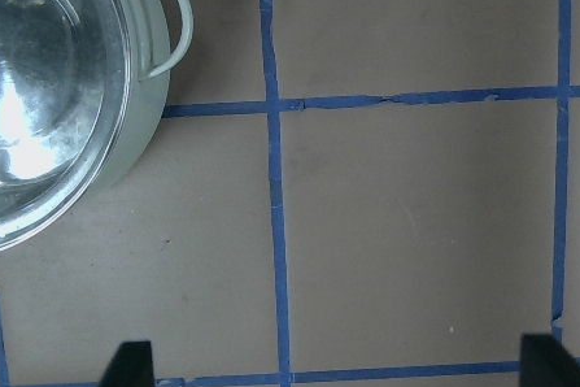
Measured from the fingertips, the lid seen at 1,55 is 37.1 centimeters away.
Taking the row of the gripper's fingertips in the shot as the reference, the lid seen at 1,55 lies above it.
